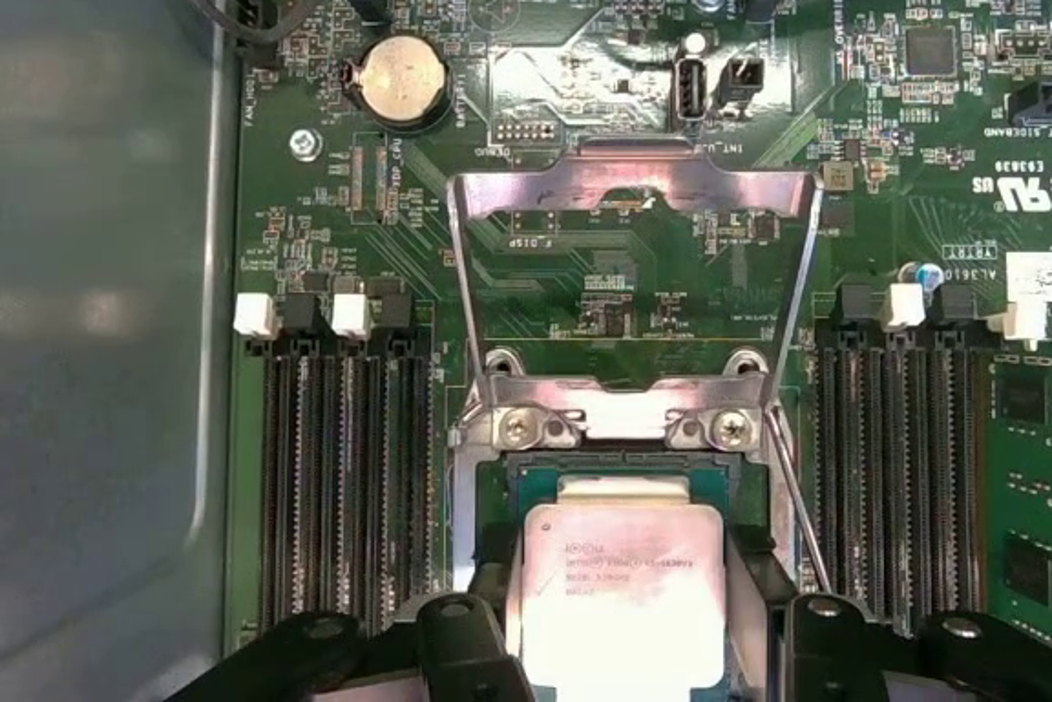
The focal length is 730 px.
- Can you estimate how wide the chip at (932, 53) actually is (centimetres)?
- Approximately 1.1 cm
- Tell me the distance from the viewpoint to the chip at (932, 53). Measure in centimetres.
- Approximately 16.8 cm
